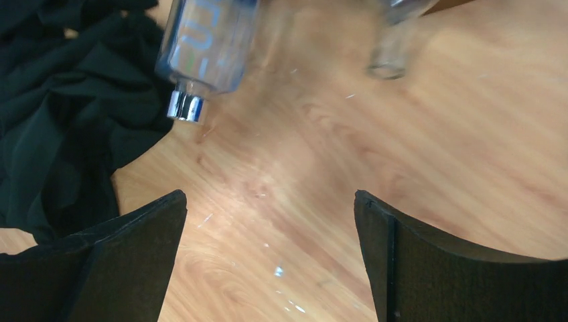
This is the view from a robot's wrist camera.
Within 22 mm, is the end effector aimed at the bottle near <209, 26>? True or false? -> false
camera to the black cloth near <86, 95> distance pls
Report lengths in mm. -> 268 mm
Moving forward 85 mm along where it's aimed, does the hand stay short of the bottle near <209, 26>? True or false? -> true
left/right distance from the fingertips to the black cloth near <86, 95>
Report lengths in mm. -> 178 mm left
